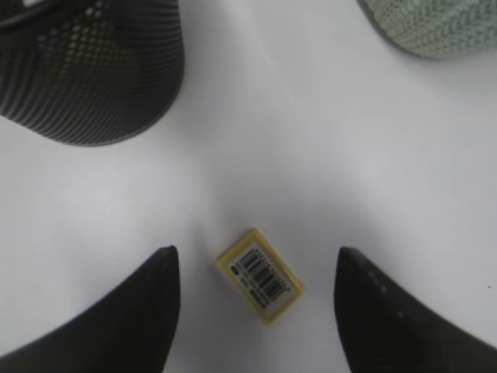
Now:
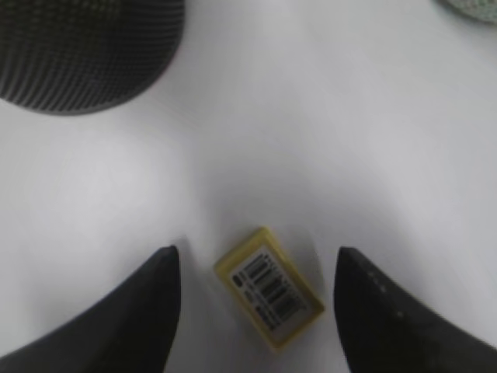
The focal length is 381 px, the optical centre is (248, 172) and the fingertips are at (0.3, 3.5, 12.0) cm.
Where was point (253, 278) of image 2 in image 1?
[247, 268]
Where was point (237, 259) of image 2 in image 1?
[234, 253]
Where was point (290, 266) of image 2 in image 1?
[277, 257]
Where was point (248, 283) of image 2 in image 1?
[243, 271]
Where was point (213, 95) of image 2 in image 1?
[211, 123]
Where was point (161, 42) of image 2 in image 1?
[167, 84]
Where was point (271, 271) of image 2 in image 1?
[261, 262]
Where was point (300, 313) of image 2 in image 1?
[285, 294]
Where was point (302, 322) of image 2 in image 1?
[287, 301]
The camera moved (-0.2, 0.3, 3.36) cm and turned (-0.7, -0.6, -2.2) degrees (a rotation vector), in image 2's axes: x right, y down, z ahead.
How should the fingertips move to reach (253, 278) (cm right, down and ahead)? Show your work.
Match in image 1: (247, 268)
Lens distortion: small
With the camera's turn undone = (247, 268) rotated by (0.7, 0.6, 2.2) degrees = (247, 263)
Parallax in y = 263 − 278 = -15 px
Pixels from centre = 263 − 172 = 91 px
Depth = (focal length × move down − pixels from centre × move ahead) ÷ parallax = (381 × 0.3 − 91 × 3.36) ÷ (-15) = (114.3 − 305.76) ÷ (-15) = -191.46 ÷ (-15) = 12.8 cm
Right of the camera = (x − centre x) × depth ÷ focal length = (253 − 248) × 12.8 ÷ 381 = 0.2 cm
Down from the camera = (y − centre y) × depth ÷ focal length = (278 − 172) × 12.8 ÷ 381 = 3.6 cm
Offset = (right, down, depth) − fingertips = (0.2, 3.6, 12.8) − (0.3, 3.5, 12.0) = (-0.1, 0.1, 0.8) cm
Would the fingertips close on that exact spot? maybe
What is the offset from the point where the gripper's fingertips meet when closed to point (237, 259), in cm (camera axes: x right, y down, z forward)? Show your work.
Match in image 1: (234, 253)
Lens distortion: small
With the camera's turn undone = (234, 253) rotated by (0.7, 0.6, 2.2) degrees = (235, 248)
Parallax in y = 248 − 259 = -11 px
Pixels from centre = 248 − 172 = 76 px
Depth = (focal length × move down − pixels from centre × move ahead) ÷ parallax = (381 × 0.3 − 76 × 3.36) ÷ (-11) = (114.3 − 255.36) ÷ (-11) = -141.06 ÷ (-11) = 12.8 cm
Right of the camera = (x − centre x) × depth ÷ focal length = (237 − 248) × 12.8 ÷ 381 = -0.4 cm
Down from the camera = (y − centre y) × depth ÷ focal length = (259 − 172) × 12.8 ÷ 381 = 2.9 cm
Offset = (right, down, depth) − fingertips = (-0.4, 2.9, 12.8) − (0.3, 3.5, 12.0) = (-0.7, -0.6, 0.8) cm
Would the fingertips close on that exact spot? maybe
